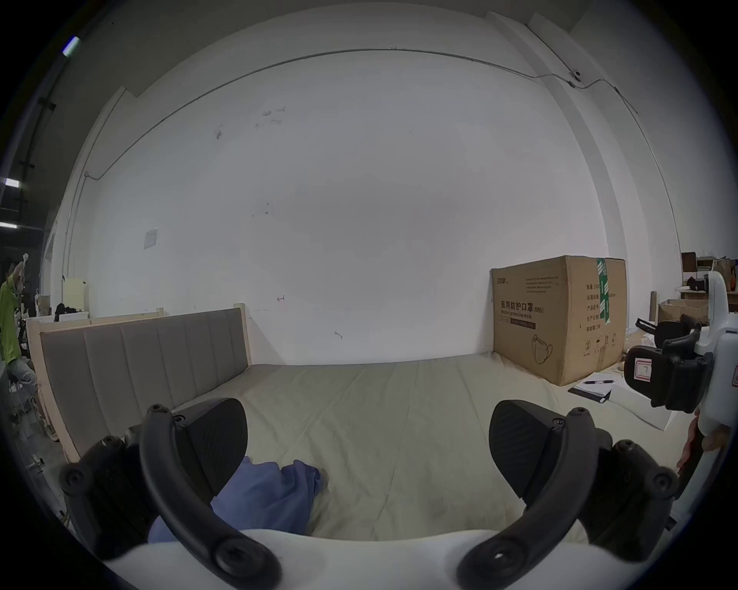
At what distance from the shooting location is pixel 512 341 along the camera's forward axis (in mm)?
971

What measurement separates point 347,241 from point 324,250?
0.14m

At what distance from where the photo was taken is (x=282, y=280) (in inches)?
48.34

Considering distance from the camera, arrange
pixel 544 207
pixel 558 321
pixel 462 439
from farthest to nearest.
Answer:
pixel 544 207 > pixel 558 321 > pixel 462 439

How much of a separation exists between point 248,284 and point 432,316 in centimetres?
113.2

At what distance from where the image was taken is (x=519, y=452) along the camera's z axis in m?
0.05

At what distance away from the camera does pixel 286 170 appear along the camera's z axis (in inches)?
48.00

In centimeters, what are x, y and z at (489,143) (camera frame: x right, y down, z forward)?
(86.6, -109.9, 116.2)

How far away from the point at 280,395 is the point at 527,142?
2.31m

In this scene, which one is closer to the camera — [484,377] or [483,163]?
[484,377]

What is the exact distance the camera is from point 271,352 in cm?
123.2

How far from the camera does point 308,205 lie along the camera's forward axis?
1.22 m

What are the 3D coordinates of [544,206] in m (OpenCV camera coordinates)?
(1.260, -0.642, 1.151)

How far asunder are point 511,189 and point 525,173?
236mm

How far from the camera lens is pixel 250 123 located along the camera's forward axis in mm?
1222

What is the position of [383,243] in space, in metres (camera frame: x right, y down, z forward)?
(0.079, -0.298, 1.210)

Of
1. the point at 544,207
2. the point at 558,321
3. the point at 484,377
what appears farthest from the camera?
the point at 544,207

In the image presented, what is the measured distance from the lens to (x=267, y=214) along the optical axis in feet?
4.02

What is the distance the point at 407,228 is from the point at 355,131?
0.79 metres

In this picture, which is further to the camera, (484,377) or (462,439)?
(484,377)

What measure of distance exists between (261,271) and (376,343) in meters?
0.81

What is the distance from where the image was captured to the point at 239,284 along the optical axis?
1.24 metres

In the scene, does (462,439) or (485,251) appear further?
(485,251)
